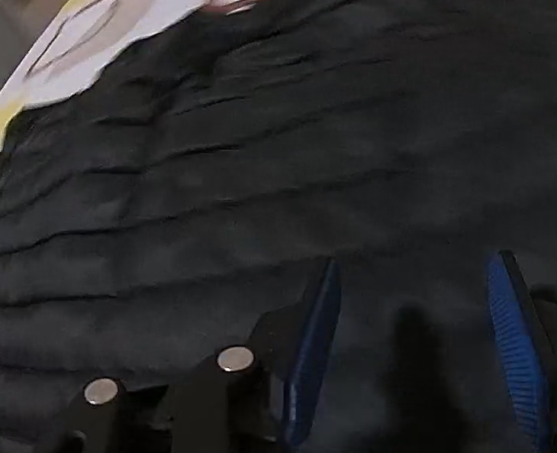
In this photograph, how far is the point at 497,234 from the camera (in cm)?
14.1

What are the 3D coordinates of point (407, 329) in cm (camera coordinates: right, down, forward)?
(3.7, 3.2, 13.6)

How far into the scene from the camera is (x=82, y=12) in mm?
763

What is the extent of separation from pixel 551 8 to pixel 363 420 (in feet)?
0.69

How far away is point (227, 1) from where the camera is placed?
448 millimetres

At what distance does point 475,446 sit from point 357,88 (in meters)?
0.16

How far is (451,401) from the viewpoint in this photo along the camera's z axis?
11.9cm

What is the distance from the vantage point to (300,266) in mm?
164

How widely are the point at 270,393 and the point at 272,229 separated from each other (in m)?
0.10

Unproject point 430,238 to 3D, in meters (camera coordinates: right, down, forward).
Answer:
(0.050, 0.005, 0.150)

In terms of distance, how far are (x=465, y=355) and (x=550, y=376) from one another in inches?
2.29

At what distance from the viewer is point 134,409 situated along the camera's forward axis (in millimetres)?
79

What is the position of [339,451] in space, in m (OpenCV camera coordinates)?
(0.014, 0.066, 0.126)

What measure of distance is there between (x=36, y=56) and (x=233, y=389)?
34.91 inches

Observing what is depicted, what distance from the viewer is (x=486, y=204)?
0.488 ft

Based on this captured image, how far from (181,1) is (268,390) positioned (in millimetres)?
536

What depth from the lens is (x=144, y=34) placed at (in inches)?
20.01

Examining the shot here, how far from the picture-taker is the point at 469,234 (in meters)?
0.14
